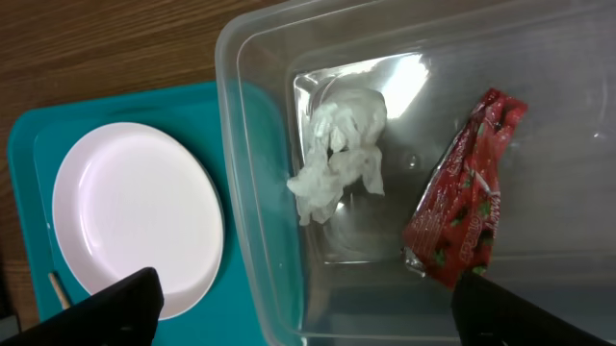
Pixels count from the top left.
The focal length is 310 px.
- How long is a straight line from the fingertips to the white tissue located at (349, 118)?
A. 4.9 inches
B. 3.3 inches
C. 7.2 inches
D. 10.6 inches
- A
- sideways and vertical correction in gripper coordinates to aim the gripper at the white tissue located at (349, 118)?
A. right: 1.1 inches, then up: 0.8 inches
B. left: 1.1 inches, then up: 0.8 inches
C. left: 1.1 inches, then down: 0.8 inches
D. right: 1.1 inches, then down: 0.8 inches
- A
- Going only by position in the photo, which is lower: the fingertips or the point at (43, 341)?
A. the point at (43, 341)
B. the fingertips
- A
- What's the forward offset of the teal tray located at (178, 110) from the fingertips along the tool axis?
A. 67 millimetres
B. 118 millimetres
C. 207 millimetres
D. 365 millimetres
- C
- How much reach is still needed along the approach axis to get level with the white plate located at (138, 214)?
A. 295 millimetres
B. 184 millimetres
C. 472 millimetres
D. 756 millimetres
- B
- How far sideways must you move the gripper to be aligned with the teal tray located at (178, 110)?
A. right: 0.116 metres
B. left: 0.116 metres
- B
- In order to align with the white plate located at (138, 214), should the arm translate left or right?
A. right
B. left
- B
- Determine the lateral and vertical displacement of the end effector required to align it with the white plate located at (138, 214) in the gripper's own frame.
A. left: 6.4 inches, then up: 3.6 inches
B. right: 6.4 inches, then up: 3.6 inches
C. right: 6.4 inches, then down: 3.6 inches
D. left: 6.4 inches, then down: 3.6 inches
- D
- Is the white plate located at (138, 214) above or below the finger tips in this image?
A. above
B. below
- A
